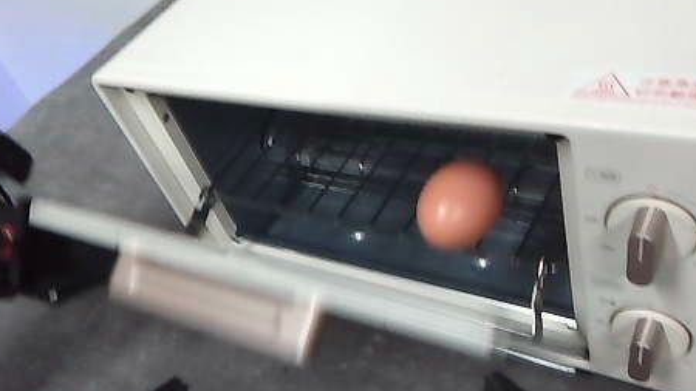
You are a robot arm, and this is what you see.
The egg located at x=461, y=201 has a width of 5.0 cm.
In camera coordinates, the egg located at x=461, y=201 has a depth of 36.4 cm.
